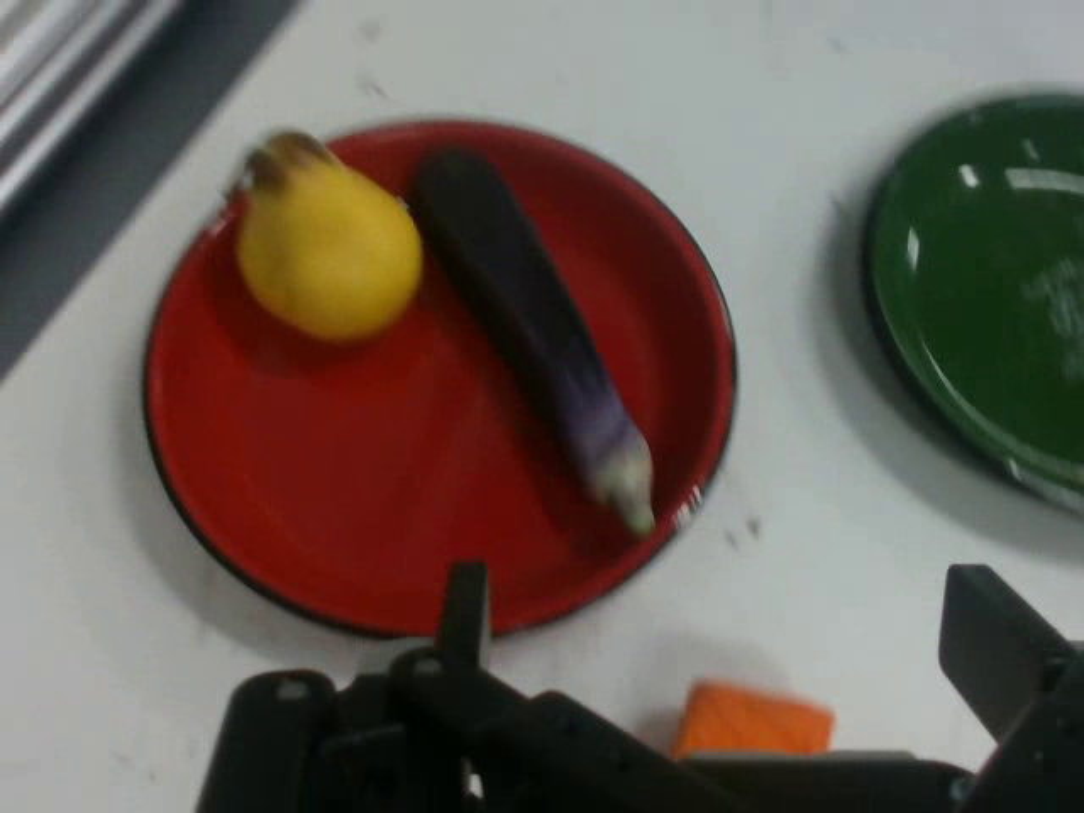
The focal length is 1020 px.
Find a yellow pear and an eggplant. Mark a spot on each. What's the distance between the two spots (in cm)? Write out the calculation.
Yellow pear: pixel (329, 246), depth ~ 41.2 cm
Eggplant: pixel (476, 227), depth ~ 44.7 cm
Difference in the image plane ~ 5.8 cm
Depth difference = 44.7 - 41.2 = 3.5 cm
Distance = sqrt(difference in the image plane**2 + depth difference**2) = sqrt(5.8**2 + 3.5**2) = 6.8 cm
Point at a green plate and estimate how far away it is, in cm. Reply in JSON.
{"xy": [976, 219], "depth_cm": 49.7}
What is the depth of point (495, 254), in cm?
44.0
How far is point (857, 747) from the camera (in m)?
0.393
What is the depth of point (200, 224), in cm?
48.4
